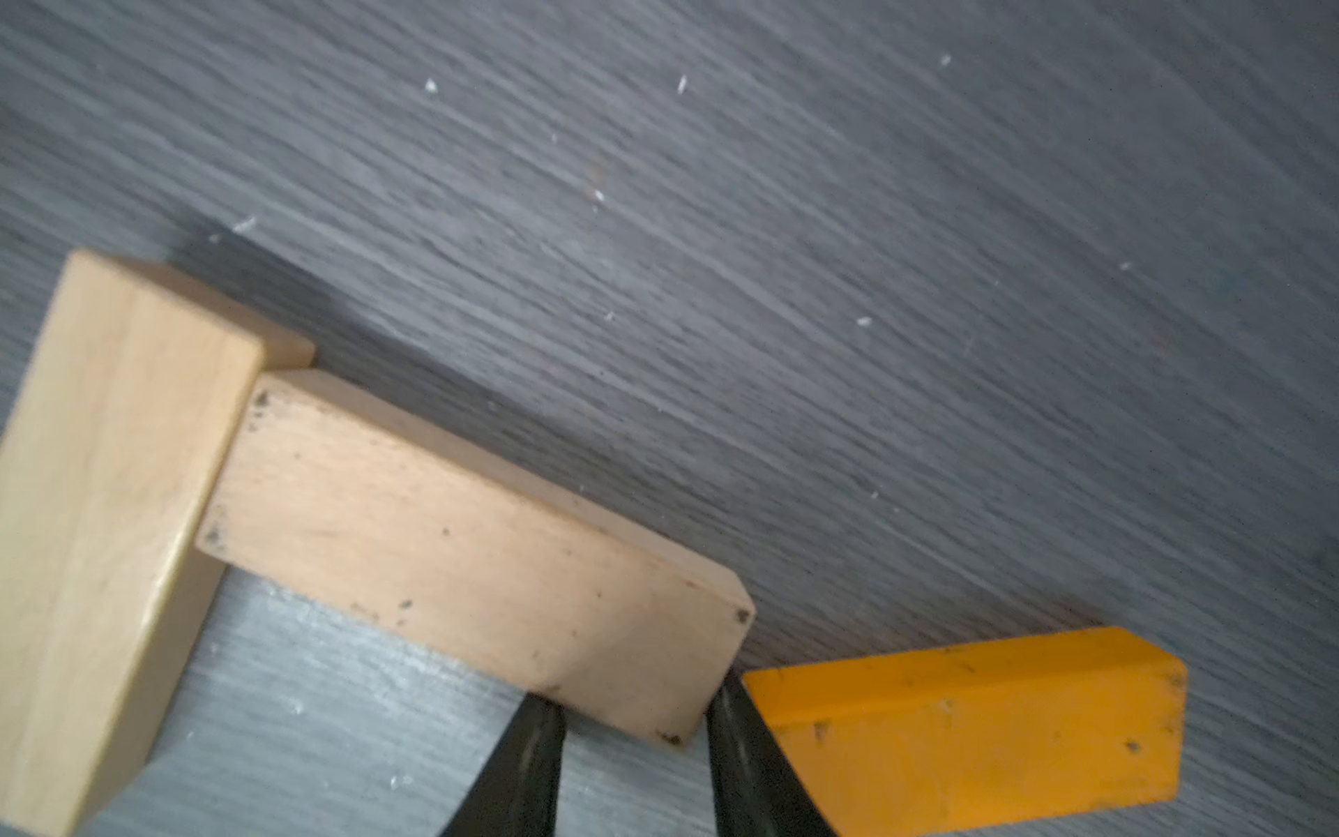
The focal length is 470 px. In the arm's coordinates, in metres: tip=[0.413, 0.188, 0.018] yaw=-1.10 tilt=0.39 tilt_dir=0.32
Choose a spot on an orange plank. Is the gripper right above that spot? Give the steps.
Orange plank: pixel (978, 732)
Spot straight below the gripper: (651, 688)
Error right in the image ≈ 0.064 m
Error up in the image ≈ -0.004 m
Image right, in the arm's axes = (cos(yaw), sin(yaw)) = (cos(-1.10), sin(-1.10)) = (0.454, -0.891)
Image up, in the arm's axes = (-sin(yaw), cos(yaw)) = (0.891, 0.454)
Move = error right * image right + error up * image up = 0.064 * (0.454, -0.891) + (-0.004) * (0.891, 0.454) = (0.025, -0.059) m
Target = tip + move = (0.413, 0.188) + (0.025, -0.059) = (0.438, 0.129) m
Distance to move = sqrt(0.025^2 + (-0.059)^2) = 0.064 m
Lined up (within 0.02 m)? 0.064 >= 0.02, so no
